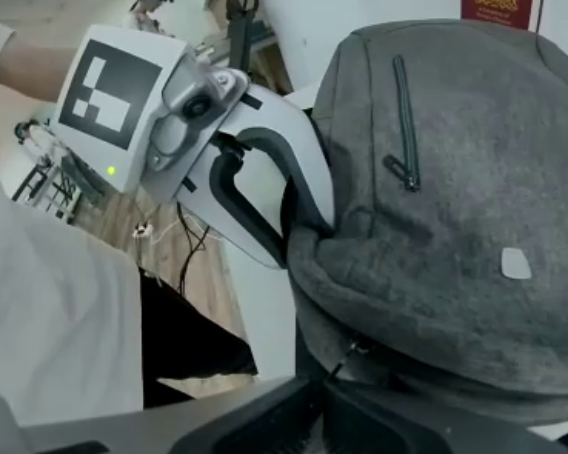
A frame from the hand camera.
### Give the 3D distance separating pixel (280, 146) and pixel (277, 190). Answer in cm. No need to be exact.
I'd say 11 centimetres.

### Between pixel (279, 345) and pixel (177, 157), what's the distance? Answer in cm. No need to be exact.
Best guess: 15 centimetres.

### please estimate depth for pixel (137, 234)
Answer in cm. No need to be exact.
184 centimetres or so.

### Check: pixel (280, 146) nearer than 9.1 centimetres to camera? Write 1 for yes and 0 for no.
0

